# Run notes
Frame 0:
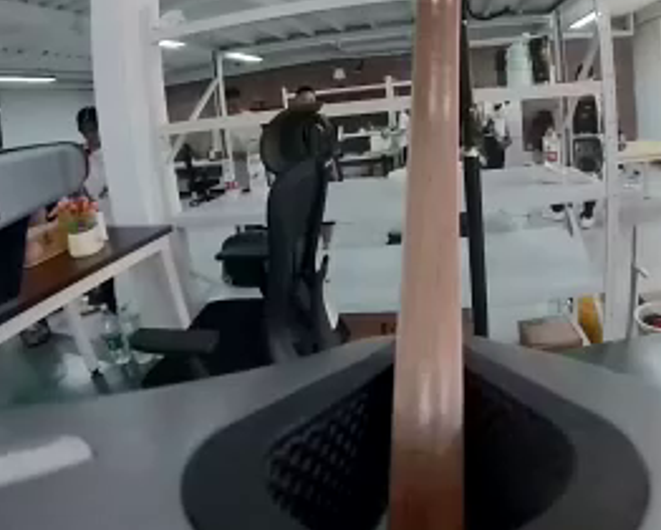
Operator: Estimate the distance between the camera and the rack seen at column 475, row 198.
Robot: 98 cm
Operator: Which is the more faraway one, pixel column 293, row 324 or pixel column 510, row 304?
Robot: pixel column 510, row 304
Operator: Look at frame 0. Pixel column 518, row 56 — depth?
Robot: 114 cm
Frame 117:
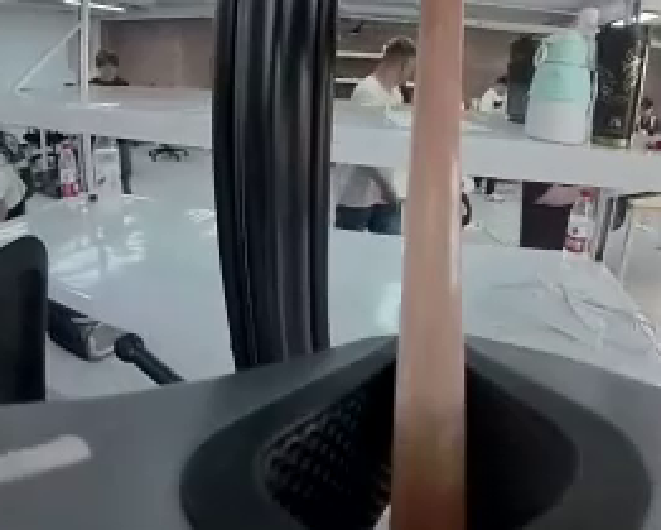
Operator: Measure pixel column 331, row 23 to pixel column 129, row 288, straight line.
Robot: 96 cm
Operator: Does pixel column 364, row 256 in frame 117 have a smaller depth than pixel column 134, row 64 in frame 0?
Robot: yes
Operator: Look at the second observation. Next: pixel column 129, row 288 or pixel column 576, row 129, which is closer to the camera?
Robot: pixel column 576, row 129
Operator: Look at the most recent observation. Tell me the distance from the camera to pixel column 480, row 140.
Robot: 44 cm
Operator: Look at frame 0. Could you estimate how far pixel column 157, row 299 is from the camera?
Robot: 184 cm
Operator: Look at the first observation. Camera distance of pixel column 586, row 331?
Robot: 168 cm
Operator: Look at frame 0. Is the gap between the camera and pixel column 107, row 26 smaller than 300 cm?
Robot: yes
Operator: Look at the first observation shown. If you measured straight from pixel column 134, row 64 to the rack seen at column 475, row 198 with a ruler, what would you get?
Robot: 155 cm
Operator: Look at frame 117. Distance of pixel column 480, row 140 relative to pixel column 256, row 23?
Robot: 40 cm
